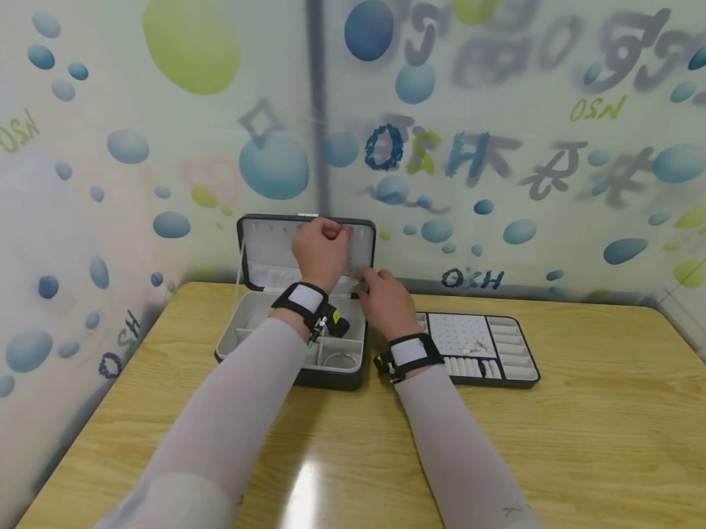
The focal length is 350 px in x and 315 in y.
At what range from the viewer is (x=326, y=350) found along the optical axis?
62.2cm

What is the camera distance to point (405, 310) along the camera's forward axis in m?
0.55

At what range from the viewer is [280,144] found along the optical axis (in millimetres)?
555

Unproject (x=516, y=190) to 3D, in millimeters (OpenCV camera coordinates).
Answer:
(281, -141, 617)

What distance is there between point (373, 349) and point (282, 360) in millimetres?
255

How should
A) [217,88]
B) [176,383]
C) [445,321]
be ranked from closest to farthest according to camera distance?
[217,88]
[176,383]
[445,321]

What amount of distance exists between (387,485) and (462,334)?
0.959ft

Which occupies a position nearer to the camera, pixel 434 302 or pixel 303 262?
pixel 303 262

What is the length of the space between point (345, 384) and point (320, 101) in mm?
490

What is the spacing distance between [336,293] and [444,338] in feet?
0.69

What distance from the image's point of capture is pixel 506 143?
1.818 ft

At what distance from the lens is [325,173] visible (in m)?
0.59

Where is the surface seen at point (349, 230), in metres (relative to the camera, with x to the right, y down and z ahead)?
(-0.005, -0.063, 0.582)

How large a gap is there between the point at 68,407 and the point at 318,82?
0.63 m

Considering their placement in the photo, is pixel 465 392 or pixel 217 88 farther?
pixel 465 392

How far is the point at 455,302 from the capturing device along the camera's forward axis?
0.72 m

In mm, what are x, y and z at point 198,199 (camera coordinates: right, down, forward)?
(-286, -134, 633)

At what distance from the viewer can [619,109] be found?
525 millimetres

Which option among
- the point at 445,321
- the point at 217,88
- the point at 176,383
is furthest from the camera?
the point at 445,321

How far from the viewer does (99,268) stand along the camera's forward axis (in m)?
0.54

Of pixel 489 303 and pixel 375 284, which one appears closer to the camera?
pixel 375 284

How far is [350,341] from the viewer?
61.2cm

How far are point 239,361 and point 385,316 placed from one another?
0.23m
